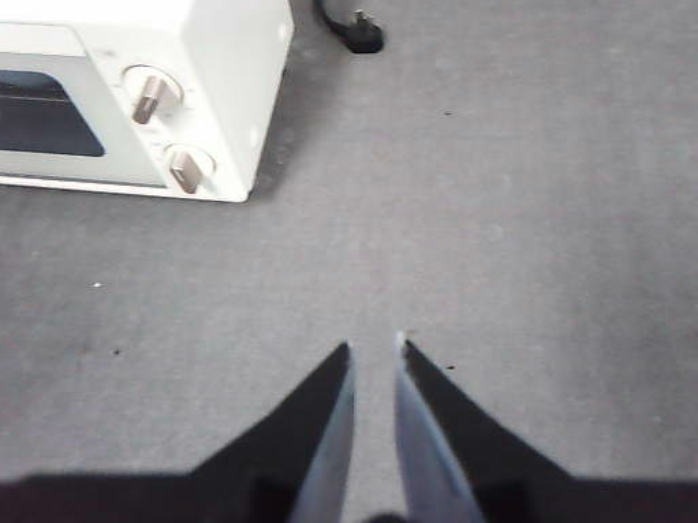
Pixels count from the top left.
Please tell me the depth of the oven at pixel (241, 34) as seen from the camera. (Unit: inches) 17 in.
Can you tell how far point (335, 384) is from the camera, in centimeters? 11 cm.
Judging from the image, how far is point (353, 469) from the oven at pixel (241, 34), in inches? 12 in.
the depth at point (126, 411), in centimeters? 45 cm.
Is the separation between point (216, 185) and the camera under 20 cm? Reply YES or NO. NO.
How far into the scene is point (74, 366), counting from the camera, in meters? 0.47 m.
